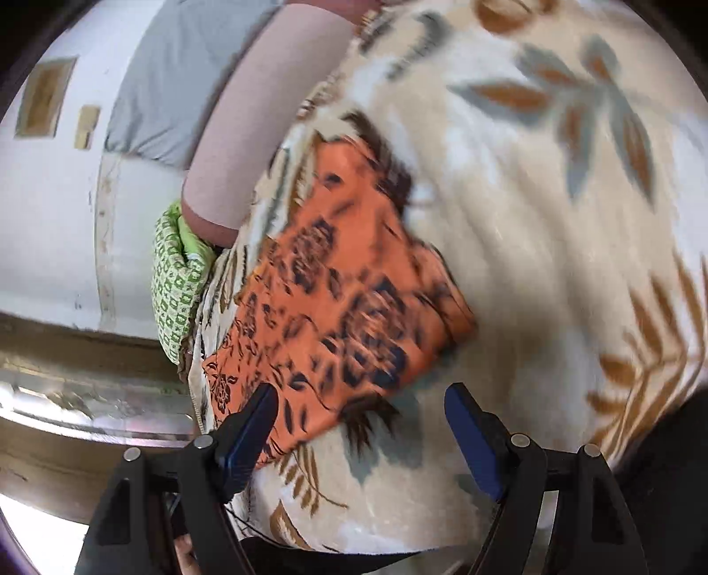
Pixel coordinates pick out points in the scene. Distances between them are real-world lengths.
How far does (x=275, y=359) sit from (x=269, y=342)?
2.9cm

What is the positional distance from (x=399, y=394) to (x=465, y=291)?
76 millimetres

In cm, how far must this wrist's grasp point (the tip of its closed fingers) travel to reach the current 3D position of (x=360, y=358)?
3.9

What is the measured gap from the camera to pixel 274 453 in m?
0.268

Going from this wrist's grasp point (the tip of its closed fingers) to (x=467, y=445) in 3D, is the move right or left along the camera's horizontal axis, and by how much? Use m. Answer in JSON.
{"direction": "right", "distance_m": 0.037}

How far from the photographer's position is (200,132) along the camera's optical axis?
530mm

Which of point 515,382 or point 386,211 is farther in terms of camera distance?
point 386,211

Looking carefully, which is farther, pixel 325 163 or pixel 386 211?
pixel 325 163

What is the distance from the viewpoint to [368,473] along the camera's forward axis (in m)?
0.171

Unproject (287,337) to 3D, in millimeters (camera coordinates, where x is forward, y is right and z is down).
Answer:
(250, -68, 25)

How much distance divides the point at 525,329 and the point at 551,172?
0.077 metres

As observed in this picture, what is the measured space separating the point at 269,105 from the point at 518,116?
0.572 m

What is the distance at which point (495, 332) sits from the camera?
4.80 inches

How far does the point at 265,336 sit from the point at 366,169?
0.209 metres

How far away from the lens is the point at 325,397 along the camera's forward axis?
0.191 metres

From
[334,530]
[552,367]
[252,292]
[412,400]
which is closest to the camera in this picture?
[552,367]

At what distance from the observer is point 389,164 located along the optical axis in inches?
7.95

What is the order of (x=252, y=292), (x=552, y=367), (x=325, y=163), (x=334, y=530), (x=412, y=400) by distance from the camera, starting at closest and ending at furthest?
(x=552, y=367), (x=412, y=400), (x=334, y=530), (x=325, y=163), (x=252, y=292)

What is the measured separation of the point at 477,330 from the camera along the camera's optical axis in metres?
0.129

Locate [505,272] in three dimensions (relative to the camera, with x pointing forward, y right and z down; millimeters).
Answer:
(117, 71, -19)

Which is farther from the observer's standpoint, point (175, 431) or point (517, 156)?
point (175, 431)

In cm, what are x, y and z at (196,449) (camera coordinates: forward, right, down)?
(6.4, -5.0, 4.2)

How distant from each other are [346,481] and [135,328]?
1500 millimetres

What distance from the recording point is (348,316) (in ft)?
0.600

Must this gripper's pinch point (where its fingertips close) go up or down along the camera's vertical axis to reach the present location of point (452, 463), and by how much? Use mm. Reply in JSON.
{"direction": "down", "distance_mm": 48}

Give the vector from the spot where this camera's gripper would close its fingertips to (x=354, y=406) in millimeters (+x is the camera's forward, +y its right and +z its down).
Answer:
(41, -4, 26)

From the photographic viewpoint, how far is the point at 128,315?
108.3 cm
